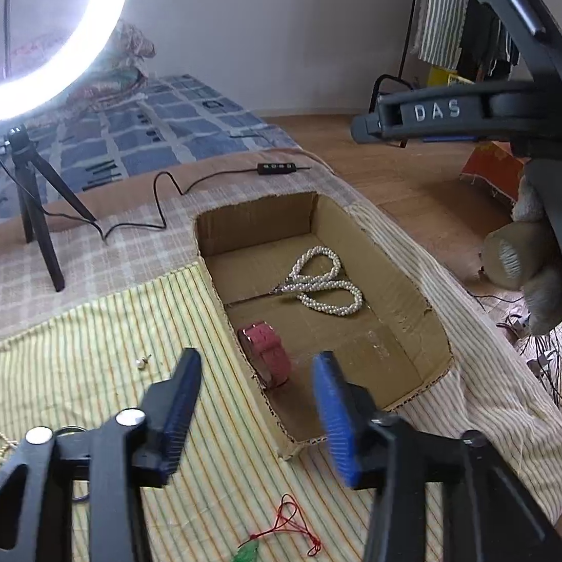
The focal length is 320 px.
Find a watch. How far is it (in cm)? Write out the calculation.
Pixel: (261, 343)
Edge pixels: (250, 361), (282, 345)
Span in the image = √((282 − 250)² + (361 − 345)²) = 36 px
Actual span ≈ 2.8 cm
Depth = focal length × actual span ÷ span in the image = 320 × 2.8 ÷ 36 = 24.9 cm
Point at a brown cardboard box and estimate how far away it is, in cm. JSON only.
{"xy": [392, 348], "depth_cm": 29.2}
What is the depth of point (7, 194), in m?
0.492
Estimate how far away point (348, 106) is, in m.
1.846
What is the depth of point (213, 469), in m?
0.217
